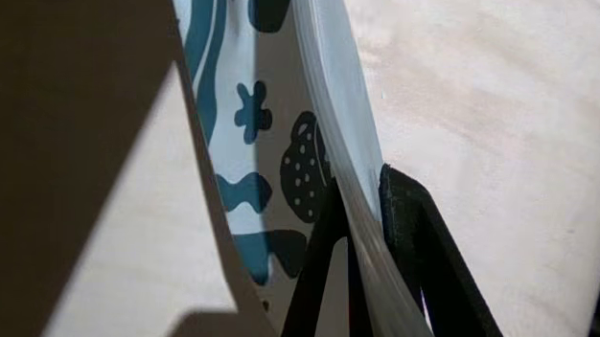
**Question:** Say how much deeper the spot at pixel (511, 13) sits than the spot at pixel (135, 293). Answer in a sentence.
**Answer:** Compared with the spot at pixel (135, 293), the spot at pixel (511, 13) is farther from the lens by 0.048 m.

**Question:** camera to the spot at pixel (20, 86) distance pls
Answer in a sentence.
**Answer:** The distance between the camera and the spot at pixel (20, 86) comes out to 0.249 m.

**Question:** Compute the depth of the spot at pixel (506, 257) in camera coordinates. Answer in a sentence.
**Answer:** The scene depth at the spot at pixel (506, 257) is 0.248 m.

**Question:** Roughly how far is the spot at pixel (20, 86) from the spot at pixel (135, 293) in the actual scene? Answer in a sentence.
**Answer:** Going straight from the spot at pixel (20, 86) to the spot at pixel (135, 293) covers 0.094 m.

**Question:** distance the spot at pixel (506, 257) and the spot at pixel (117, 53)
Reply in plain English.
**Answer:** Straight-line distance, the spot at pixel (506, 257) to the spot at pixel (117, 53): 0.178 m.

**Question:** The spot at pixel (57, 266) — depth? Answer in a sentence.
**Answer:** The spot at pixel (57, 266) lies at roughly 0.231 m from the camera.

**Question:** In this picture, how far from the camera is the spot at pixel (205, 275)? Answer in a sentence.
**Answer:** The estimated depth of the spot at pixel (205, 275) from the camera is 0.235 m.

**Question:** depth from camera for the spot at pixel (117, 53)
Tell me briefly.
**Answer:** The spot at pixel (117, 53) sits 0.257 m from the camera.

